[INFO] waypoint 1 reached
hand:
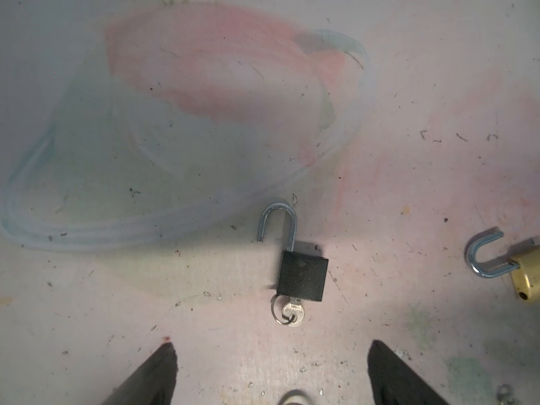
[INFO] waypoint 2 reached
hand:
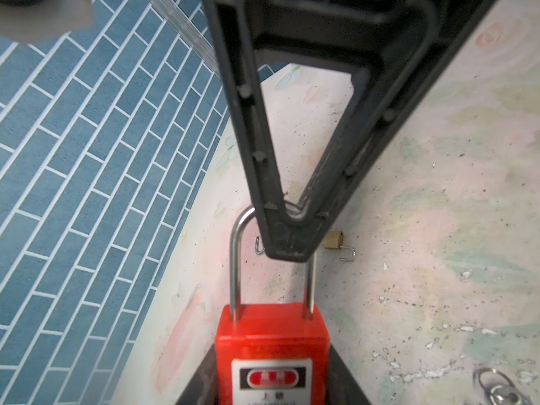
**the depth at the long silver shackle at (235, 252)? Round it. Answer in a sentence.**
The camera is 4 in from the long silver shackle at (235, 252).

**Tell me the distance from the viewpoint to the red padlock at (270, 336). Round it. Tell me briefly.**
Around 3 in.

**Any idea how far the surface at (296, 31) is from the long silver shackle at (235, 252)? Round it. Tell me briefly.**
I'd say 3 in.

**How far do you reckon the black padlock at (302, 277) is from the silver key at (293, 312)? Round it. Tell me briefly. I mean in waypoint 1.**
Around 1 in, point to point.

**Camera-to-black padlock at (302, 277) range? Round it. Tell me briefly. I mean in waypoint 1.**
Estimated at 6 in.

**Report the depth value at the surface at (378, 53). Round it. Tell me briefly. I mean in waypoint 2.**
Approximately 3 in.

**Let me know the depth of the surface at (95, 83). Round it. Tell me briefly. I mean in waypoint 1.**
The depth is 6 in.

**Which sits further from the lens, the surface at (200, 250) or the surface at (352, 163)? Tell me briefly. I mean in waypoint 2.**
That would be the surface at (200, 250).

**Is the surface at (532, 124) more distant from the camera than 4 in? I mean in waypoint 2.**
Yes.

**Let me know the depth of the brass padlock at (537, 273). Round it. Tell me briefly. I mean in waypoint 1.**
It's roughly 7 in from the lens.

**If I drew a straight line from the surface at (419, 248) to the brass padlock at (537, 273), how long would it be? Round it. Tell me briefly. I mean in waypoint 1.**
Roughly 3 in in a straight line.

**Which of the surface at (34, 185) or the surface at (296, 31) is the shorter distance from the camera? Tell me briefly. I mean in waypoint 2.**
The surface at (296, 31), I think.

